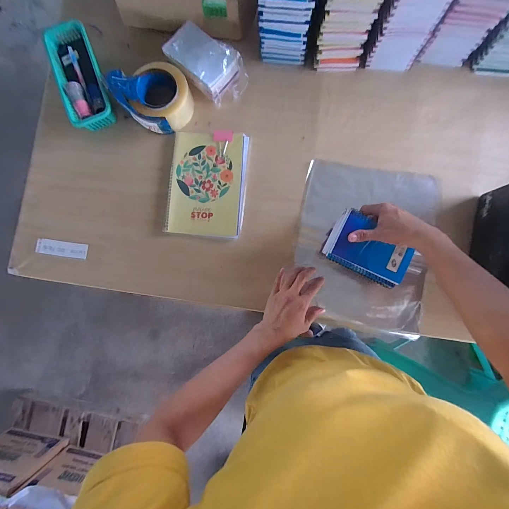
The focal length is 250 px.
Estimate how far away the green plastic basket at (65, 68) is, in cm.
55.3
